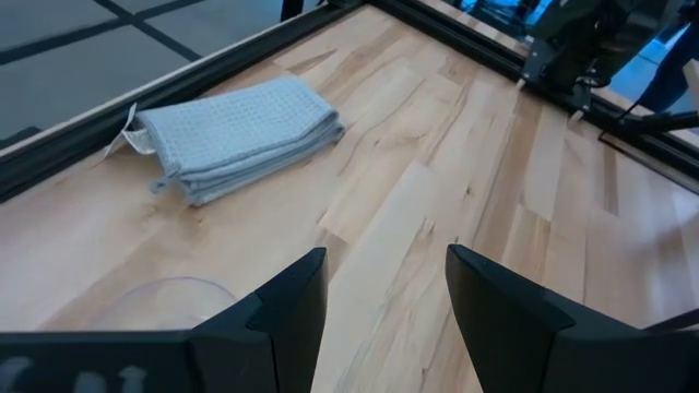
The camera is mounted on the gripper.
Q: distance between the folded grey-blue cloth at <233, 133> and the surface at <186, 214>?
Approximately 9 centimeters
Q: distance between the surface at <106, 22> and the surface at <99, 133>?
Approximately 195 centimeters
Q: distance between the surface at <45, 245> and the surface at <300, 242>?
Approximately 18 centimeters
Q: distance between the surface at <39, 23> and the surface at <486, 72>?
Approximately 203 centimeters
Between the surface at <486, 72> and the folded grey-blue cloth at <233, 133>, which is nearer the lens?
The folded grey-blue cloth at <233, 133>
